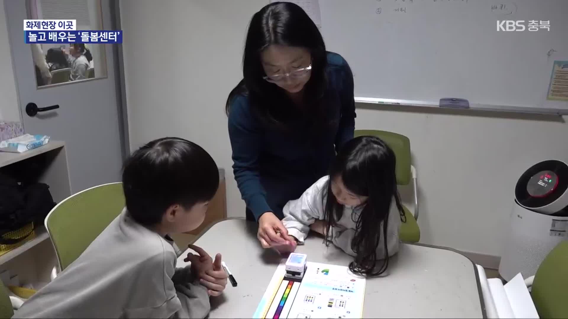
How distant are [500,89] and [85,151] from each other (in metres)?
2.47

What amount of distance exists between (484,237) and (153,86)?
90.7 inches

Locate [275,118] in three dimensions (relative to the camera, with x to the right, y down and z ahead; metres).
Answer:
(-0.03, -0.12, 1.25)

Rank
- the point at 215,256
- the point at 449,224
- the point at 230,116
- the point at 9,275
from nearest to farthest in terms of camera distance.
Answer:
1. the point at 215,256
2. the point at 230,116
3. the point at 9,275
4. the point at 449,224

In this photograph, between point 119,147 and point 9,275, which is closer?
point 9,275

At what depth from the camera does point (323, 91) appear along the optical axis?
4.17 ft

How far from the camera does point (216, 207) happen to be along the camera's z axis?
2785mm

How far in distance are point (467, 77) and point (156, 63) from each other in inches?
75.1

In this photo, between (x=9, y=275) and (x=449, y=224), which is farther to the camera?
(x=449, y=224)

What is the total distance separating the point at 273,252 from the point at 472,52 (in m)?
1.66

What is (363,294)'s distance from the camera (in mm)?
1021

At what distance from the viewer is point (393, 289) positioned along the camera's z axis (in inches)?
41.1

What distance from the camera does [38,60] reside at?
7.42 feet

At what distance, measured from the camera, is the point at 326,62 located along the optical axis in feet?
4.09

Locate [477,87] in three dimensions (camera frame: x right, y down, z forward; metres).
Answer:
(1.04, -0.38, 2.26)

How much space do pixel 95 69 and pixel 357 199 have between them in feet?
7.20

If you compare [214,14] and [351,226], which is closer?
[351,226]

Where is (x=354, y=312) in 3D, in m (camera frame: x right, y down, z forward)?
(0.16, 0.35, 0.95)

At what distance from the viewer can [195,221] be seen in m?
0.96

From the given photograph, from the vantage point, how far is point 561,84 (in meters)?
2.14

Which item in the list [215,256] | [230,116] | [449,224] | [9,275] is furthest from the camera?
[449,224]

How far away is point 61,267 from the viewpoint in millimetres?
1297

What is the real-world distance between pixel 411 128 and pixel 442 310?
159 centimetres
